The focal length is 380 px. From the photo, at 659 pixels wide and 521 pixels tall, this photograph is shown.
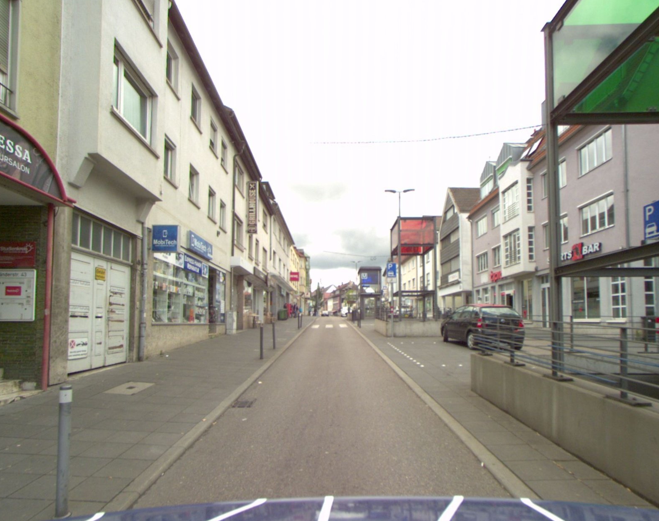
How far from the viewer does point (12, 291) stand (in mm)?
6021

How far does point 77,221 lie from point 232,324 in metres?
10.3

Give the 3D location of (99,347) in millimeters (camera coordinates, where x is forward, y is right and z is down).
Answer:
(7820, -4782, 1825)

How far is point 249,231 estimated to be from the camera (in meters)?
21.8

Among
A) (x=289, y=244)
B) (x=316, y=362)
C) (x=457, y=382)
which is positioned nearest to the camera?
(x=457, y=382)

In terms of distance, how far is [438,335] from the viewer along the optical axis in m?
16.5

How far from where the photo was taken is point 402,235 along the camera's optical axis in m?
18.5

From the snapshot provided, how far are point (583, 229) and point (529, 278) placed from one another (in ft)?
19.5

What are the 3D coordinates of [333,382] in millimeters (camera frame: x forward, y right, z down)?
(7752, 99, 2546)

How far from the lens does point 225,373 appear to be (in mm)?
8889

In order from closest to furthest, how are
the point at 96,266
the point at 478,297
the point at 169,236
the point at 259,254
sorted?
the point at 96,266, the point at 169,236, the point at 259,254, the point at 478,297

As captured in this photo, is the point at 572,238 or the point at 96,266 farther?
the point at 572,238

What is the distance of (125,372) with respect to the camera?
27.3 ft

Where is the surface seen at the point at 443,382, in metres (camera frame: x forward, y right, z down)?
(7.32, 2.26, 2.42)

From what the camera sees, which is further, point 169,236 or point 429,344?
point 429,344

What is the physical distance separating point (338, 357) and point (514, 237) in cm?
1834

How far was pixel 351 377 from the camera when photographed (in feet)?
26.6

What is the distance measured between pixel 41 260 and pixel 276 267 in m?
28.1

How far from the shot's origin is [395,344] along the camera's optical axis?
14018 millimetres

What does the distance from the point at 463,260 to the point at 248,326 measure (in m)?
23.3

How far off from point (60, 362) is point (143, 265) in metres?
3.33

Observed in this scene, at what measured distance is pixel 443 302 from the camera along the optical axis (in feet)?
141

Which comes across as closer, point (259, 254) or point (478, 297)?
point (259, 254)
